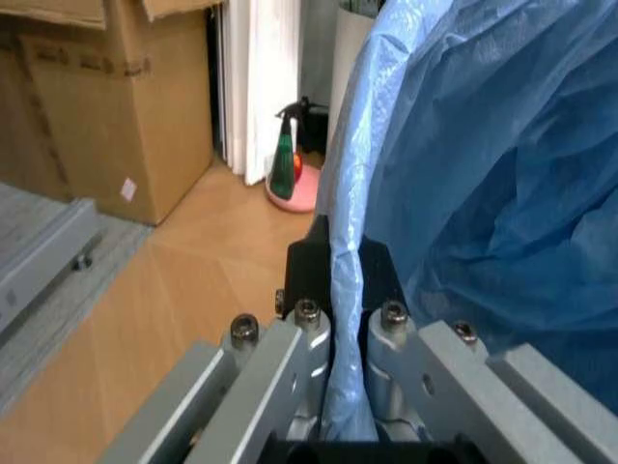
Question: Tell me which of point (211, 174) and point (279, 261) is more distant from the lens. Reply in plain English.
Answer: Of point (211, 174) and point (279, 261), the more remote from the camera is point (211, 174).

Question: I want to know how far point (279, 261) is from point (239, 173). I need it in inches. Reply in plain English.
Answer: The vector from point (279, 261) to point (239, 173) has a length of 13.3 inches.

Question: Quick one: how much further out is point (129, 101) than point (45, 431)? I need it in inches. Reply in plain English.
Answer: The extra depth of point (129, 101) over point (45, 431) is 8.0 inches.

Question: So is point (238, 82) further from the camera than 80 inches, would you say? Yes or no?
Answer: no

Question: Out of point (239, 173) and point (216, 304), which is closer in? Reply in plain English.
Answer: Point (239, 173) and point (216, 304) differ in depth, and the closer of them is point (216, 304).

